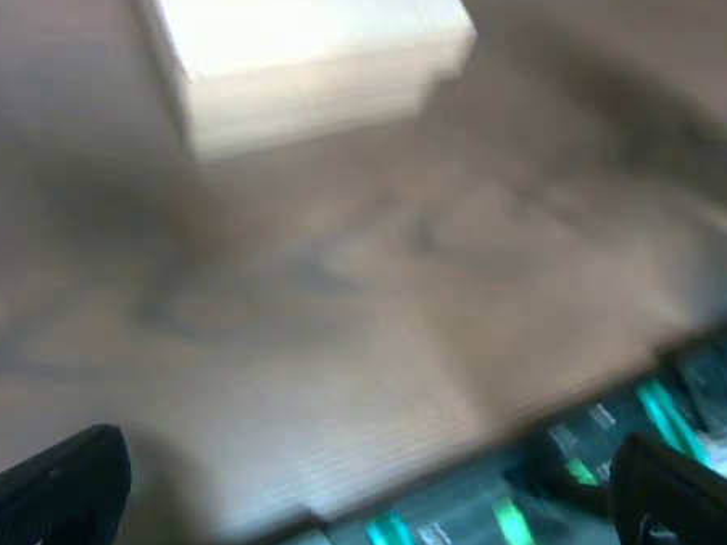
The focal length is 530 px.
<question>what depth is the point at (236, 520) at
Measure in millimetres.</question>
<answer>325 millimetres</answer>
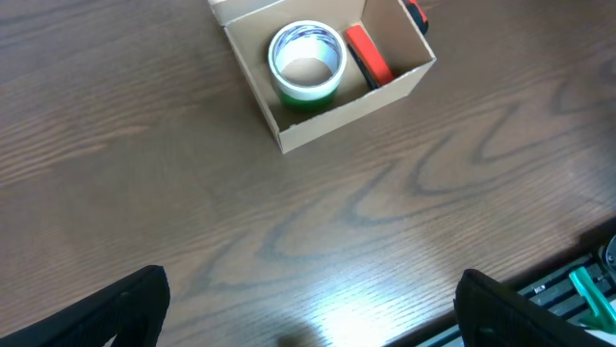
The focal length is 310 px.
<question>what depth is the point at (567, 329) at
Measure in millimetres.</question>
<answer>61 millimetres</answer>
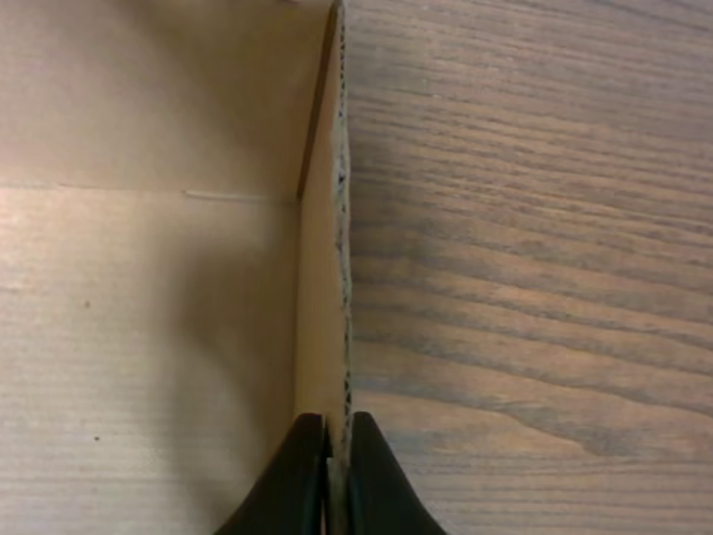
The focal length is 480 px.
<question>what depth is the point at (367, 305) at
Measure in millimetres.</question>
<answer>179 millimetres</answer>
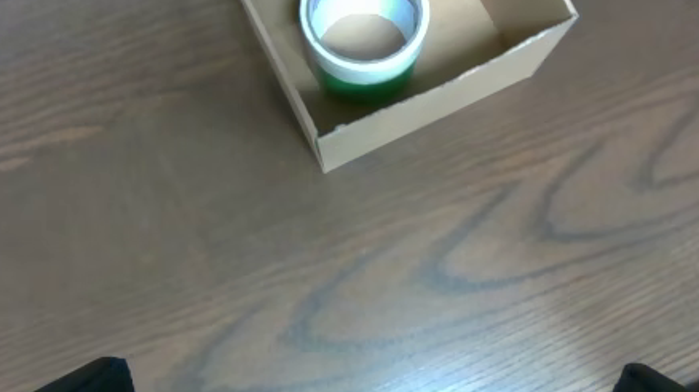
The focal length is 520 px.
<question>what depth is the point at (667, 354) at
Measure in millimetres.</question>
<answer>385 millimetres</answer>
